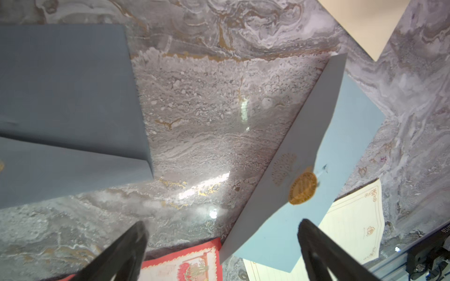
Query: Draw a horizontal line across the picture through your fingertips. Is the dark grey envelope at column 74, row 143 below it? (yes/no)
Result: No.
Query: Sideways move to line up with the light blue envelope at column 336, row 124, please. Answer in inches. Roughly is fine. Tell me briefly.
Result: Just about 5 in right.
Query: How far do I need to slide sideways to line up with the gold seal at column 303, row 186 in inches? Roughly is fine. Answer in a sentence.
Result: That's 2 in right.
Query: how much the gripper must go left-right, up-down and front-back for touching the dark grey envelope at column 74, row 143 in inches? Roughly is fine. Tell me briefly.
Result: Estimate: 4 in left, 1 in up and 2 in forward.
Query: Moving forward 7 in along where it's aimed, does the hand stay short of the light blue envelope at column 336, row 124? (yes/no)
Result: No
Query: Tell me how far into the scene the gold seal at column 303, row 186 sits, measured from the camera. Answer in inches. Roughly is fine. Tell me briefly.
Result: Approximately 4 in.
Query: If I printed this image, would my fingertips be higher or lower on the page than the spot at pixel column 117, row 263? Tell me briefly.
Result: The fingertips are higher in the image.
